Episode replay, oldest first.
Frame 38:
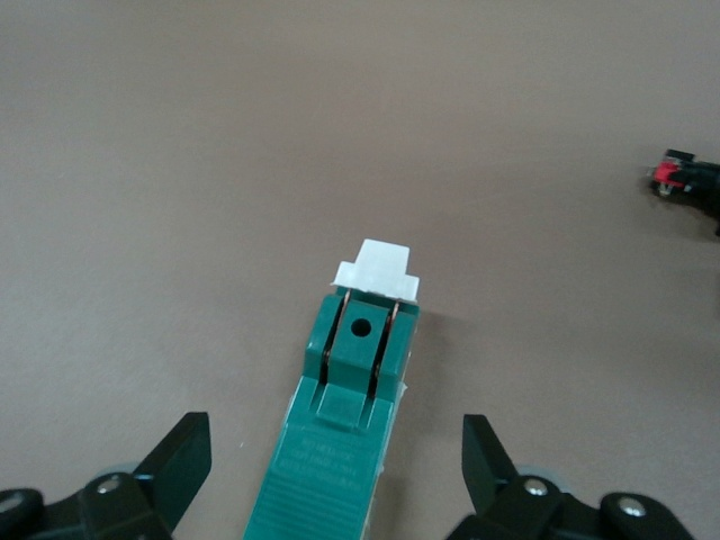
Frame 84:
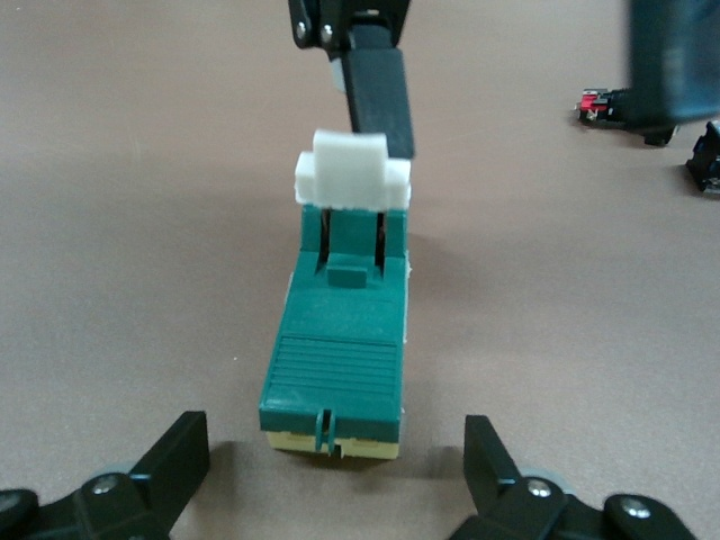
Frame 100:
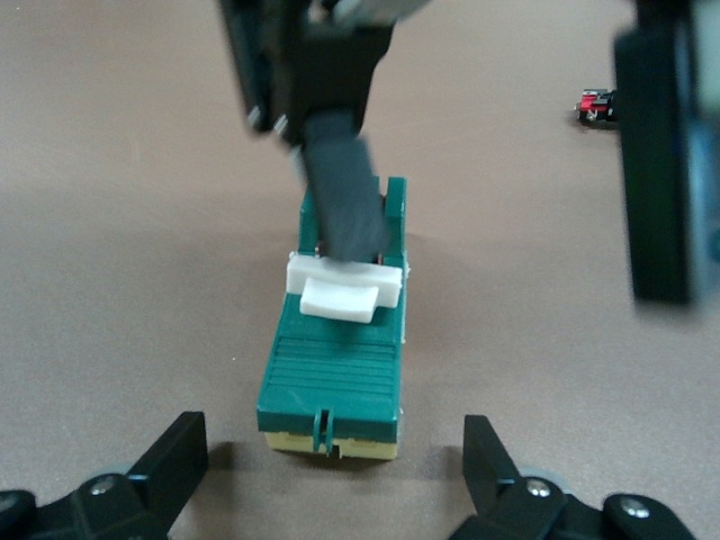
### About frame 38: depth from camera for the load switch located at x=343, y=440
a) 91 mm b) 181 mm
b

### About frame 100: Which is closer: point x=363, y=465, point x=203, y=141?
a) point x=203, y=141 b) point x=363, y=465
b

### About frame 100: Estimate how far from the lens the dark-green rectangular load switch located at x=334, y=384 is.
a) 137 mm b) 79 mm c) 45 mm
a

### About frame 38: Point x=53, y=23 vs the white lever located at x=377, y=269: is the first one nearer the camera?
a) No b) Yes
a

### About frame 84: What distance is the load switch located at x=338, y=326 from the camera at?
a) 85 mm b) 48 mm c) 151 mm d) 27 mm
c

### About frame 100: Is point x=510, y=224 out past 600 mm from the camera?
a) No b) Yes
a

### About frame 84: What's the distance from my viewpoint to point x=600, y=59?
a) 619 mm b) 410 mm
b

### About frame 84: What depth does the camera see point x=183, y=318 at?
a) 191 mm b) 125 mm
a

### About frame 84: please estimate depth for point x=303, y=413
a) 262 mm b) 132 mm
b

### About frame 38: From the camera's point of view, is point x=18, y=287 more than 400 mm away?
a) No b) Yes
a

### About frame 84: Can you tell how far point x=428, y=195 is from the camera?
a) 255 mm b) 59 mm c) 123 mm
a

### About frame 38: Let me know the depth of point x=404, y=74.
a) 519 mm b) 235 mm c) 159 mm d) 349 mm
d

